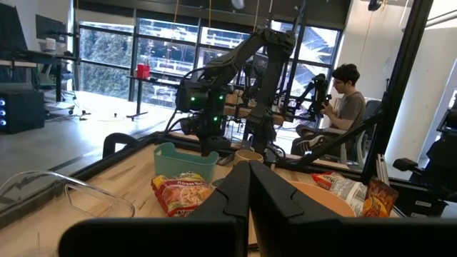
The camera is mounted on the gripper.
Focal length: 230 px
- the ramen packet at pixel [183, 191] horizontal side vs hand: Left
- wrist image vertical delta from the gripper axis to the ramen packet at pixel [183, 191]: Down by 19.2 cm
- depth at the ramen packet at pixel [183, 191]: 42.2 cm
